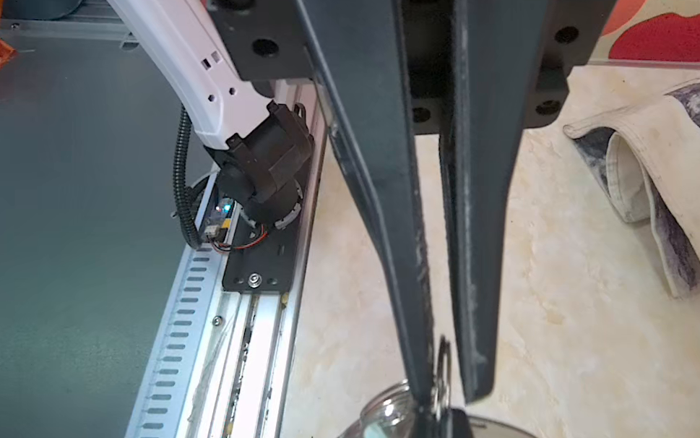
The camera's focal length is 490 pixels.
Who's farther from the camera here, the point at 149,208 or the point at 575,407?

point at 149,208

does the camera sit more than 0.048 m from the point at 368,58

yep

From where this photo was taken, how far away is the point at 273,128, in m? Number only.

0.473

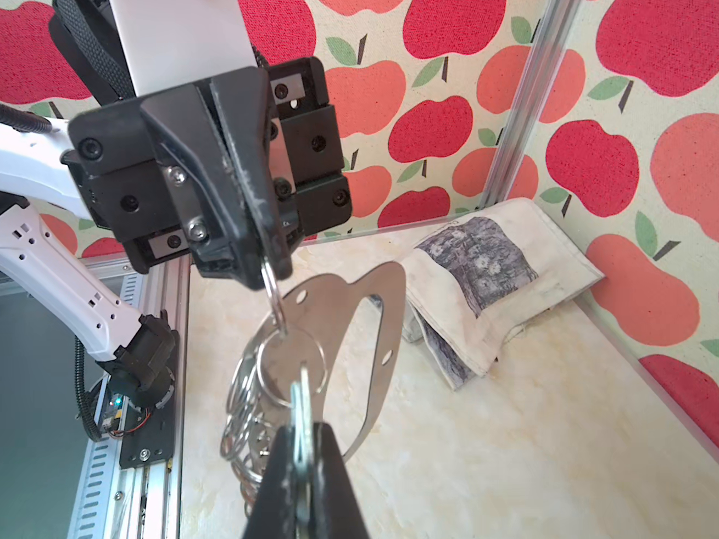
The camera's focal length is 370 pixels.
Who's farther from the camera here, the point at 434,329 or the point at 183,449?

point at 434,329

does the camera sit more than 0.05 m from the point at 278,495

yep

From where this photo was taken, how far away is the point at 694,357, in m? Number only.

0.633

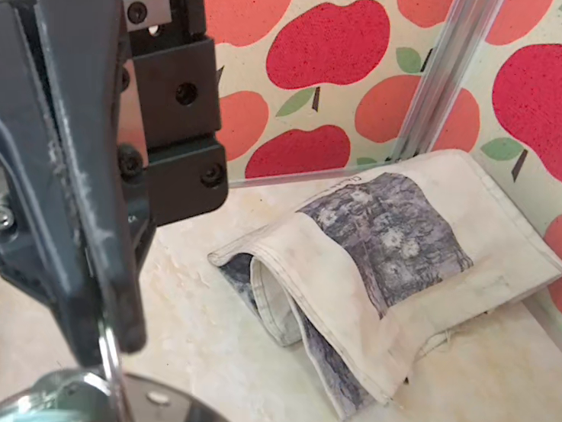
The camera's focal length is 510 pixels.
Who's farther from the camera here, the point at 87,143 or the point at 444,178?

point at 444,178

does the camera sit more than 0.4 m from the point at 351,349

yep

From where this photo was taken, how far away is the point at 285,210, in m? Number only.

0.820

